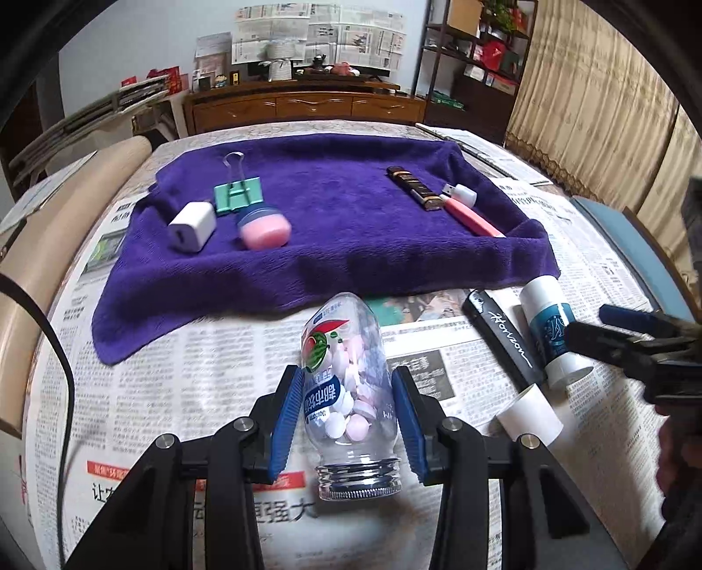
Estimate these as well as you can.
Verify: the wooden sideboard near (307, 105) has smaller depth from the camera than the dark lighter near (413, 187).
No.
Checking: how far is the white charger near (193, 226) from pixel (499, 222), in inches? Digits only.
10.6
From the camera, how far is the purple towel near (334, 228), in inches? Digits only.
8.0
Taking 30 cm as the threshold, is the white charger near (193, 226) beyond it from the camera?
No.
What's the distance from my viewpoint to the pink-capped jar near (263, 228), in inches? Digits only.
6.8
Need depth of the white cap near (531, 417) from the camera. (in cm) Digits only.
10.6
